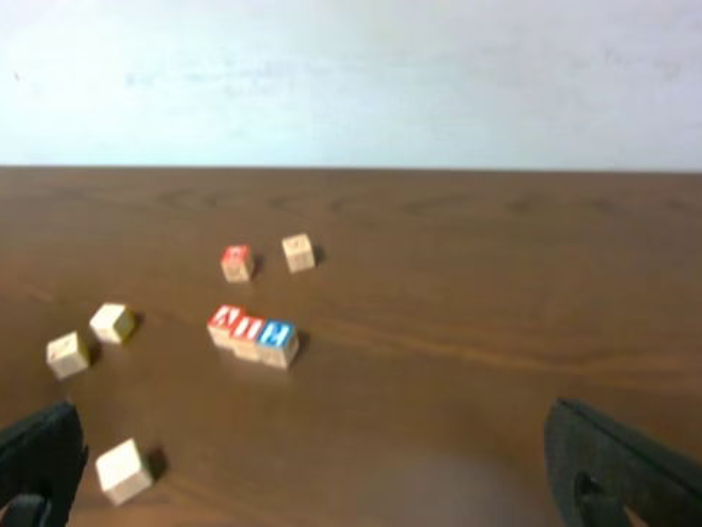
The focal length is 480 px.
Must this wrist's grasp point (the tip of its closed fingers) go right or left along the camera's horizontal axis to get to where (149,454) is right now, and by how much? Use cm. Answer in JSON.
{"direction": "left", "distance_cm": 16.5}

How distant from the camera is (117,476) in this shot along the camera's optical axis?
13.89 inches

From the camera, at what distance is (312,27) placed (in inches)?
26.04

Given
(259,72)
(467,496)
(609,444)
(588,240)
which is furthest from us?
(259,72)

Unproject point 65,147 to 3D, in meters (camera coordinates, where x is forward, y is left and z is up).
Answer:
(0.934, 0.597, 0.243)

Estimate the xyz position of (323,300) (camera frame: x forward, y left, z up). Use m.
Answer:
(0.521, 0.031, -0.041)

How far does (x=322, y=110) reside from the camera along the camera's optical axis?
733 millimetres

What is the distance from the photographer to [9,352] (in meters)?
0.512

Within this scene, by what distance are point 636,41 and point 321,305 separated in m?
0.475

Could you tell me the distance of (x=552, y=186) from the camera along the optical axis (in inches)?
25.23

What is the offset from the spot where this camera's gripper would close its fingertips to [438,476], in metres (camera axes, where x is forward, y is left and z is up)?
(0.268, -0.074, -0.125)

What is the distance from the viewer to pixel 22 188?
33.62 inches

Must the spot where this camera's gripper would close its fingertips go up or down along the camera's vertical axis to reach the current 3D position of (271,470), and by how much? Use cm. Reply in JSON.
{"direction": "down", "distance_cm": 13.2}

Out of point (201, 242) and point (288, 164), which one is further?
point (288, 164)

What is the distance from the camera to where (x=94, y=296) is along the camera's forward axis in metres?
0.573

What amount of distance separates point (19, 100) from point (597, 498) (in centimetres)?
114.0

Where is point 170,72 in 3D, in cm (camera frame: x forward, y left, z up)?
(76.4, 30.2, 31.9)

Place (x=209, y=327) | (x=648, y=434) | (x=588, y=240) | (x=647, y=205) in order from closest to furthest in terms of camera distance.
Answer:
(x=648, y=434)
(x=209, y=327)
(x=588, y=240)
(x=647, y=205)

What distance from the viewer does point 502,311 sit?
0.483 m

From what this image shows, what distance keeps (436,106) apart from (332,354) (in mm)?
405

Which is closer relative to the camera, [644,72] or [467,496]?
[467,496]

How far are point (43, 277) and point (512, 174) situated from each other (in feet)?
2.178

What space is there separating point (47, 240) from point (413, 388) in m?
0.606

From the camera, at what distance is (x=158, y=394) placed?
445 millimetres

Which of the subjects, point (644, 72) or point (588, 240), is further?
point (644, 72)

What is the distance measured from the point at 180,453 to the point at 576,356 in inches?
13.92

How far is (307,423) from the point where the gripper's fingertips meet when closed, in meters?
0.330
